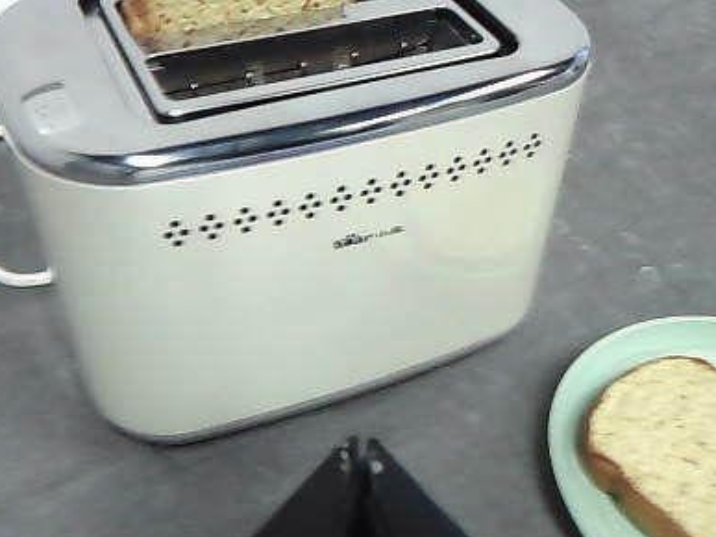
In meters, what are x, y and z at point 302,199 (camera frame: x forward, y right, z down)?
(0.332, -0.022, -0.027)

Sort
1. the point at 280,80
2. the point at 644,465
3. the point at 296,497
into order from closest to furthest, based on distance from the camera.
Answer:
the point at 296,497
the point at 280,80
the point at 644,465

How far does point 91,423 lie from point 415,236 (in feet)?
0.66

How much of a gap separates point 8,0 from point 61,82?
48.5 centimetres

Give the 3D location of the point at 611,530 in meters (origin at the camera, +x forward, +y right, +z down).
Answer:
(0.394, 0.120, 0.124)

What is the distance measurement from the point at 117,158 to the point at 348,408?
204 millimetres

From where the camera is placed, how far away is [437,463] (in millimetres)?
424

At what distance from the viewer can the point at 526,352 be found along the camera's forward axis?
482 mm

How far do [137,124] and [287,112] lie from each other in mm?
55

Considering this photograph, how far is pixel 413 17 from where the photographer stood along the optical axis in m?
0.39

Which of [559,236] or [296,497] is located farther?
[559,236]

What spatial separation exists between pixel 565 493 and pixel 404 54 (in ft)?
0.71

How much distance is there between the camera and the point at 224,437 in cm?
43.1

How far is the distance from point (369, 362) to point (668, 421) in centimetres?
15.4

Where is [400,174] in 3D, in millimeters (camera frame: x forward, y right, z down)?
(345, 17, -38)

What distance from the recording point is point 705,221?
573mm

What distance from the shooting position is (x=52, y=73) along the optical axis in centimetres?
33.5

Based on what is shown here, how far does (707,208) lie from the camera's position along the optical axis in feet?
1.91

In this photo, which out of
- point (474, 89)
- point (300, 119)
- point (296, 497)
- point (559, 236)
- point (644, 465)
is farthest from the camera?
point (559, 236)

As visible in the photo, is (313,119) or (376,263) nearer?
(313,119)

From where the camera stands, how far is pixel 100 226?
314 millimetres

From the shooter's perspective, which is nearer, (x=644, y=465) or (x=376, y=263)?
(x=376, y=263)

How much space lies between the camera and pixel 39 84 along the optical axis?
1.082 ft
